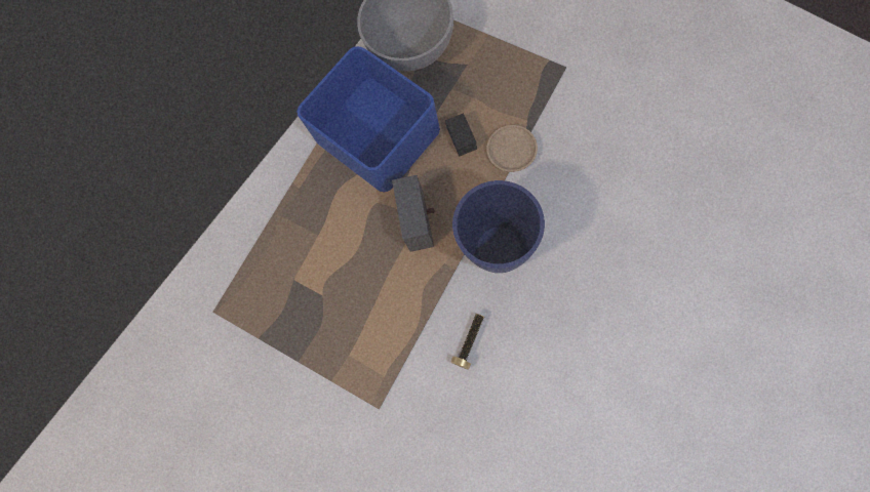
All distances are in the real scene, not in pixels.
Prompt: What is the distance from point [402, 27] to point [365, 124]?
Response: 121 mm

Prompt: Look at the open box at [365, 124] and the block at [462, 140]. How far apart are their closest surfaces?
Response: 7 mm

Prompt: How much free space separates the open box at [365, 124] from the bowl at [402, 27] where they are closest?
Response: 5 mm

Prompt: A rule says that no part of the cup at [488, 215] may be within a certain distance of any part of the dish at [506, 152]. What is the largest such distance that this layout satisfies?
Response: 53 mm

